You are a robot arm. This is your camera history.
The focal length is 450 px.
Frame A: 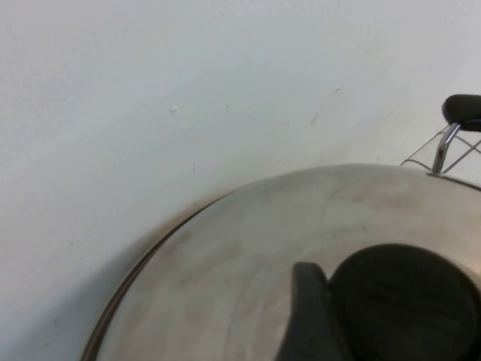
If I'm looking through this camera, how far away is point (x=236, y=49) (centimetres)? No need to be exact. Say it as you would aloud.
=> twenty-three centimetres
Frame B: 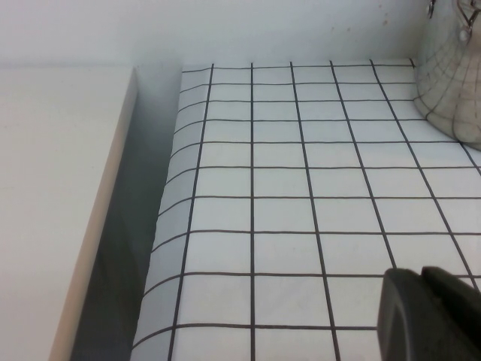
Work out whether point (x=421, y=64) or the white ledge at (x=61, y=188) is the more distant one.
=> point (x=421, y=64)
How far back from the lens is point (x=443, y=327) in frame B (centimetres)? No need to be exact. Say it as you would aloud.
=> eight centimetres
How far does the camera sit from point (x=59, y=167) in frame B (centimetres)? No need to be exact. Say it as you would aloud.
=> forty-three centimetres
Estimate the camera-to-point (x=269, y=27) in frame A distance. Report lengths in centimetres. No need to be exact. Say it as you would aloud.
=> twenty-four centimetres
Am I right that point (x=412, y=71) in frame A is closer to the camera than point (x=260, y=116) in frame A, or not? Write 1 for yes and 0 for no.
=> 0
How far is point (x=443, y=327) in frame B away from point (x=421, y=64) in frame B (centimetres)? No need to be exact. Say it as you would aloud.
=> forty-five centimetres
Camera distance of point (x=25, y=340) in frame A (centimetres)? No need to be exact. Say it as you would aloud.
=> twenty-four centimetres
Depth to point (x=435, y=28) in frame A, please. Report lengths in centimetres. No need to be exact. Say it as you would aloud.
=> thirty-three centimetres
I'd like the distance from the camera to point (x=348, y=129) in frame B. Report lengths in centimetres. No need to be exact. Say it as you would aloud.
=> forty-six centimetres
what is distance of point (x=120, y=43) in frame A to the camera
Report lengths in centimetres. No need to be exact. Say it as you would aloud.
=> twenty centimetres
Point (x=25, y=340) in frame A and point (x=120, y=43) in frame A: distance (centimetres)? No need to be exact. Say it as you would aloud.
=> sixteen centimetres
